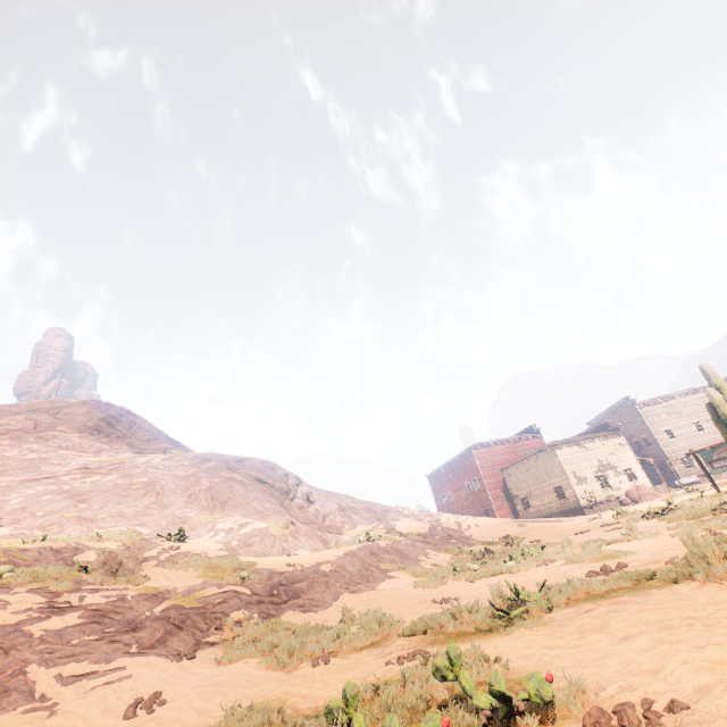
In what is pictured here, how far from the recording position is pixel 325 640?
6461mm

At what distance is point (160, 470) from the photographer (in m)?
19.9

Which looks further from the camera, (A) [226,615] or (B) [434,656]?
(A) [226,615]

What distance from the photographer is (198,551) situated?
11875 mm

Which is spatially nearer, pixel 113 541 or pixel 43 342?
pixel 113 541

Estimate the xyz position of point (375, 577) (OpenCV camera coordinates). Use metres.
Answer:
(0.40, 7.11, 12.08)

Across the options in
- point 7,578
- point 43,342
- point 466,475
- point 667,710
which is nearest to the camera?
point 667,710

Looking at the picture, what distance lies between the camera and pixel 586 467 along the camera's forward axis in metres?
38.4

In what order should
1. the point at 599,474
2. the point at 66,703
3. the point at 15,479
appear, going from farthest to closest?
the point at 599,474 → the point at 15,479 → the point at 66,703

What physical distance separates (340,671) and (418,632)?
1.45 metres

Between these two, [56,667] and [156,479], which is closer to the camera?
[56,667]

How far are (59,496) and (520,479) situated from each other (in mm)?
43523

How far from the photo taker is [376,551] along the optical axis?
47.0ft

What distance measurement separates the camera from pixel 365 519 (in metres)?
27.8

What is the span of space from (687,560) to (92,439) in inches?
1372

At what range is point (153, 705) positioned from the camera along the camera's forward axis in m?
4.85

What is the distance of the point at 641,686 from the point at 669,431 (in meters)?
67.4

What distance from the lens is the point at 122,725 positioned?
175 inches

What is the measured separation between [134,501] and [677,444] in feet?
200

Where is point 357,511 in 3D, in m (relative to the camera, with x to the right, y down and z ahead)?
(-0.50, 11.78, 28.89)

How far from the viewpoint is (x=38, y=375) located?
74562mm

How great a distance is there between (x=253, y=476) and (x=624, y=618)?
907 inches

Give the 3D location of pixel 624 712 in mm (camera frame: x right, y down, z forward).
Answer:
(1605, 2151, 2238)
